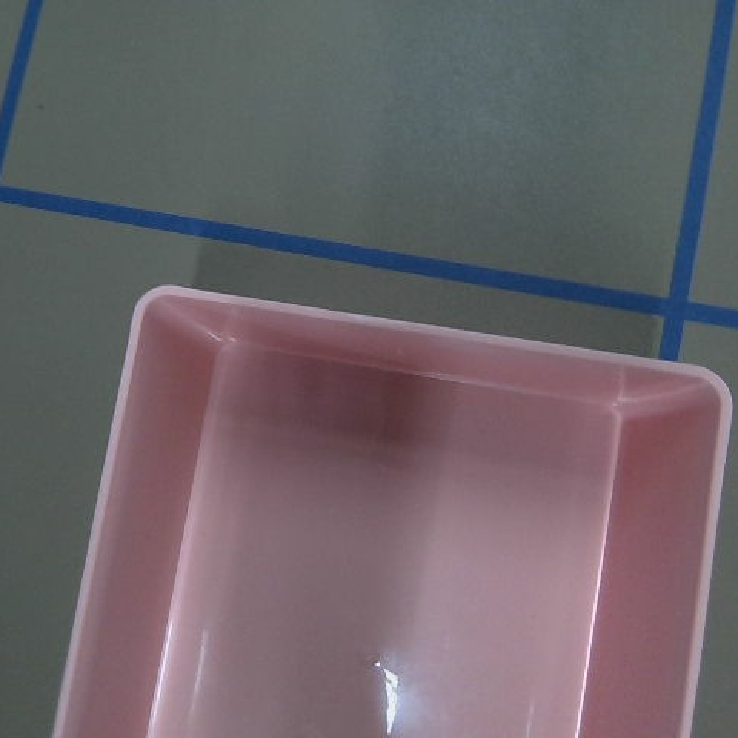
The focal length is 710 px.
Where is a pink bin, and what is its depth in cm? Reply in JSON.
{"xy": [372, 529], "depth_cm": 38.6}
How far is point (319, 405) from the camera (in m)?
0.40
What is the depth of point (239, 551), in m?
0.39
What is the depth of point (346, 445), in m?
0.39
